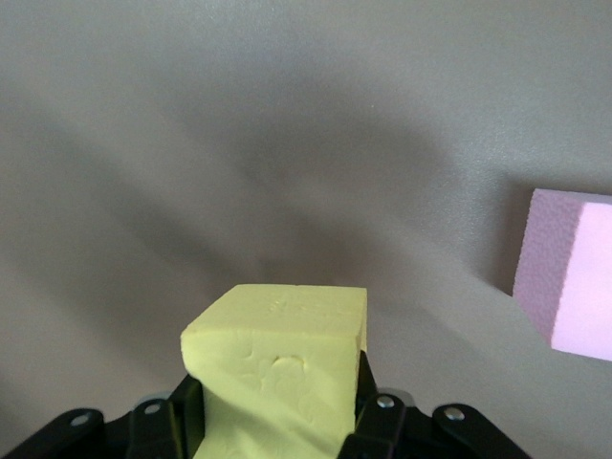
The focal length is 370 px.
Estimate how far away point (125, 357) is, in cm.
27.2
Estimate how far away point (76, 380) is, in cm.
29.0
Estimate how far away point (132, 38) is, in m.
0.224
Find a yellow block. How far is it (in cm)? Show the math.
Pixel: (271, 351)
Edge pixels: (188, 371), (358, 371)
Size in the image = 358 - 188 = 170 px
Actual size ≈ 5.7 cm
Depth = focal length * actual size / size in the image = 370 * 5.7 / 170 = 12.4 cm
